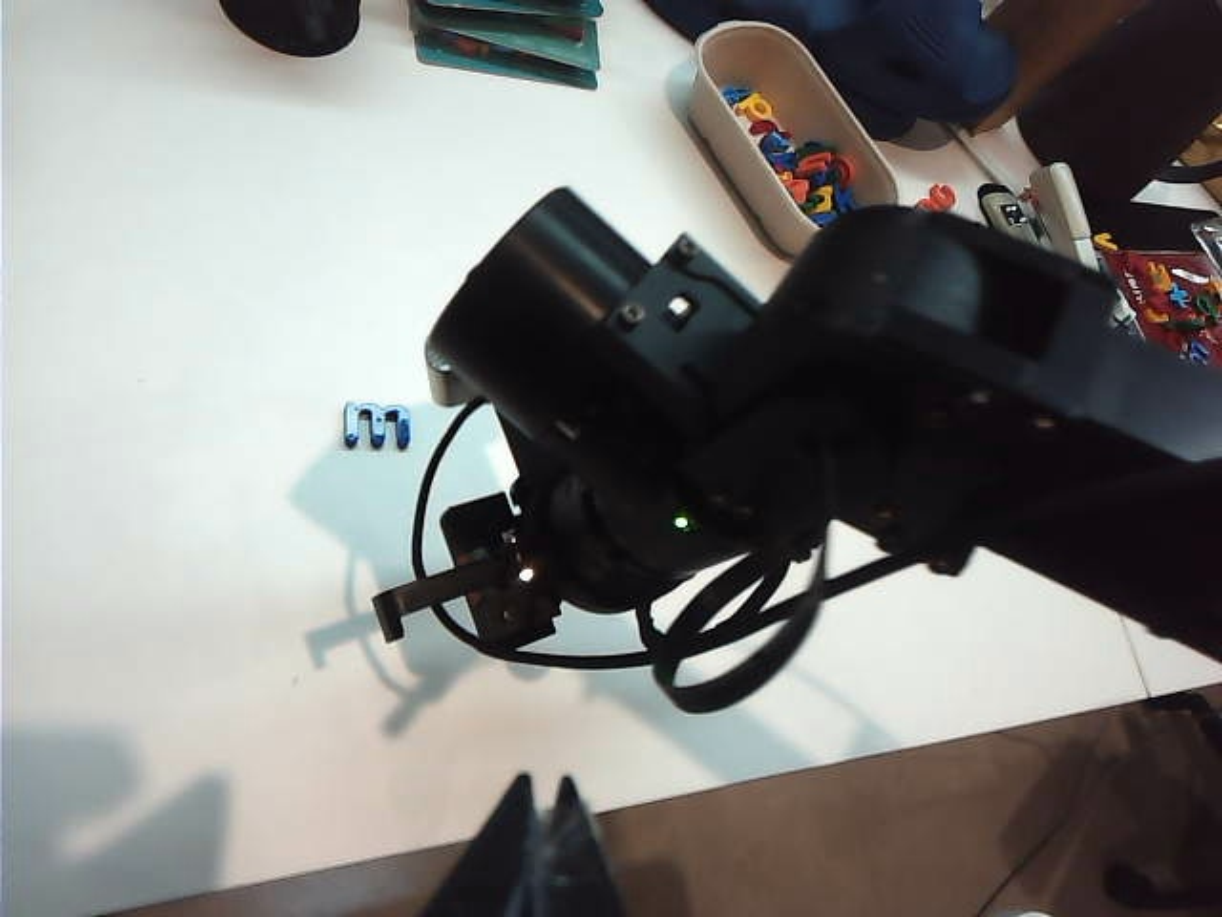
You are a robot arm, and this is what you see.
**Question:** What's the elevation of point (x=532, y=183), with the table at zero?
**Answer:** 0 centimeters.

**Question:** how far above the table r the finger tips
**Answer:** 35 centimeters.

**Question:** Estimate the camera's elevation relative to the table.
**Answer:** 44 centimeters.

